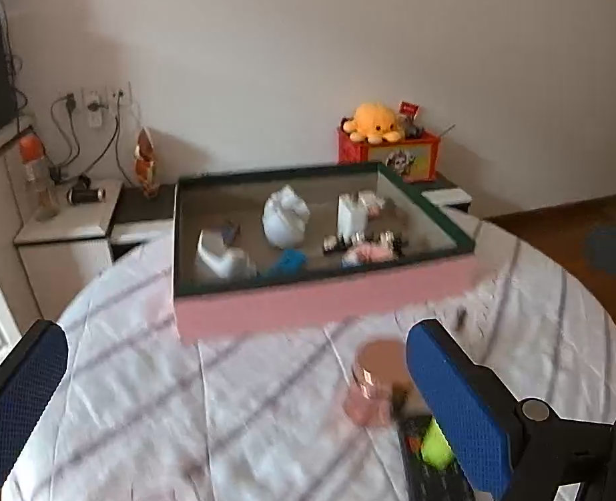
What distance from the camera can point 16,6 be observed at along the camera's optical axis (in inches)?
36.10

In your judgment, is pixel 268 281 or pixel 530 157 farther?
pixel 530 157

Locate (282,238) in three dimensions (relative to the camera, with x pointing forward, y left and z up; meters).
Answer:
(0.442, 0.027, 0.013)

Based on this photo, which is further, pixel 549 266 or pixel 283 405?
pixel 549 266

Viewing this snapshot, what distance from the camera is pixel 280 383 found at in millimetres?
303

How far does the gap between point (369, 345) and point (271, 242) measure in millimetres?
205

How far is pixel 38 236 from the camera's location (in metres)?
0.991

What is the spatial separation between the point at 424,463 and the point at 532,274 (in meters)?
0.279

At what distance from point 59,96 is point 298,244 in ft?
3.800

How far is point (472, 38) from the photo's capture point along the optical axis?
1.451m

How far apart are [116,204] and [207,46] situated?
0.601 m

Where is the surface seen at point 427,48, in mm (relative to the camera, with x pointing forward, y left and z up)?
(1423, -496, 759)

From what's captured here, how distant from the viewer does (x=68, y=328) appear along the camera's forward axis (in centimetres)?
33.2

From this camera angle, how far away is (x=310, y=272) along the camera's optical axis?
336 mm

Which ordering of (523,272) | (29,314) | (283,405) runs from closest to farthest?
(283,405) → (523,272) → (29,314)

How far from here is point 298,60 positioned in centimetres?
131.3

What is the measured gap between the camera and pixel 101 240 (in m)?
1.038

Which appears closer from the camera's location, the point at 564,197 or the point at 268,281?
the point at 268,281

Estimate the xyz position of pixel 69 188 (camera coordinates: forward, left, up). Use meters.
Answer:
(1.208, 0.797, 0.199)

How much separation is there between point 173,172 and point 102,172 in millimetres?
258

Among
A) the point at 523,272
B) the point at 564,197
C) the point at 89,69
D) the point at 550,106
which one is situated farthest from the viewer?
the point at 564,197

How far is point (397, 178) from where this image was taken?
0.516 metres

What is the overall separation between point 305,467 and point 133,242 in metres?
0.995
